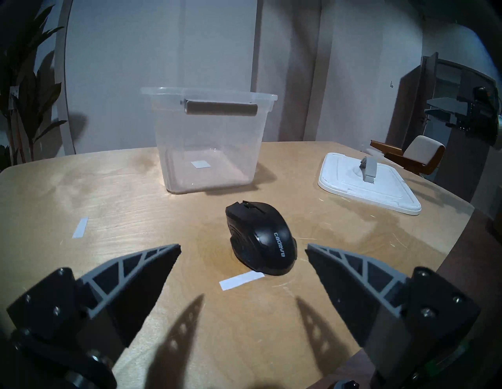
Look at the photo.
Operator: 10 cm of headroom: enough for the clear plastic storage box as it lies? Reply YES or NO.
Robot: NO
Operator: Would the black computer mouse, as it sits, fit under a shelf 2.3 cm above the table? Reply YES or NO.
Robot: NO
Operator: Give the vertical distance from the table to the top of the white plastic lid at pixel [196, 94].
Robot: 15.7 cm
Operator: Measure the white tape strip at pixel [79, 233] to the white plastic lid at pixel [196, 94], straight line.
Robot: 23.3 cm
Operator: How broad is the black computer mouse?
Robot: 6.9 cm
